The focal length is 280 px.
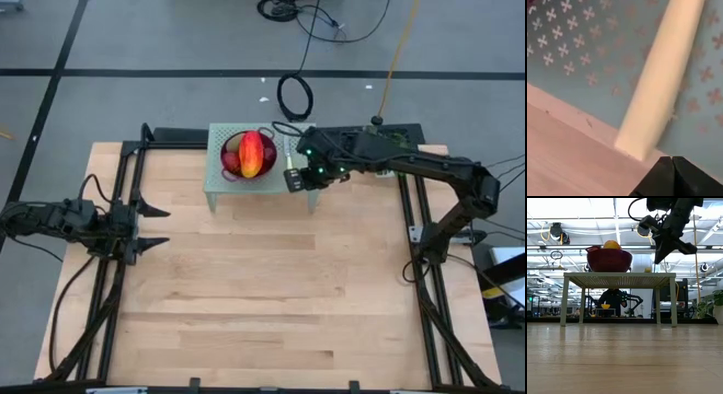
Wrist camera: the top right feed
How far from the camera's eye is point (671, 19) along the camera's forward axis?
0.13 m

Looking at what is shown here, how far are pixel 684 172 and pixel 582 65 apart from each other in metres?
0.10

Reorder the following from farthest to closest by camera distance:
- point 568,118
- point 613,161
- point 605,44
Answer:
point 568,118, point 613,161, point 605,44

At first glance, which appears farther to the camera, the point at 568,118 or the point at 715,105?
the point at 568,118

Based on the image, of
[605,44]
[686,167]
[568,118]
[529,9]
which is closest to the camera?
[686,167]

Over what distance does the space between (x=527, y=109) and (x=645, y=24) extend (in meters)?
0.28

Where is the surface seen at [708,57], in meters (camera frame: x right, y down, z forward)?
(0.039, -0.019, 0.129)

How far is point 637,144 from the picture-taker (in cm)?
13.5

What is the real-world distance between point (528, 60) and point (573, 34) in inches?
1.43

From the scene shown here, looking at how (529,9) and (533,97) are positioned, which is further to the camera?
(533,97)

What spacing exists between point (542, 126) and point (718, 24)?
0.29 m

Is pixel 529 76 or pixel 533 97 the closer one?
pixel 529 76

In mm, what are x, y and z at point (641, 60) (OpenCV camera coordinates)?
(9, -19, 145)

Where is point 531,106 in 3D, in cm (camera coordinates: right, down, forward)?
(-12.2, 1.2, 37.6)

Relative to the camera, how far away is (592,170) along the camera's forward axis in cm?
33.7

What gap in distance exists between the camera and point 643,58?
145 millimetres

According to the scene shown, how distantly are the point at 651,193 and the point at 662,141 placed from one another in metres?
0.07

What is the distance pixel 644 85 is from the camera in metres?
0.14

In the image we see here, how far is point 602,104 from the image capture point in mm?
156

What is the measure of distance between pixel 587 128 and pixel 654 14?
22.2 centimetres

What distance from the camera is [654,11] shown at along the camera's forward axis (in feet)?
0.46

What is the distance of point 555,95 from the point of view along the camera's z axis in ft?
0.56

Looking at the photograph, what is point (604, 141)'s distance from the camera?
330 mm
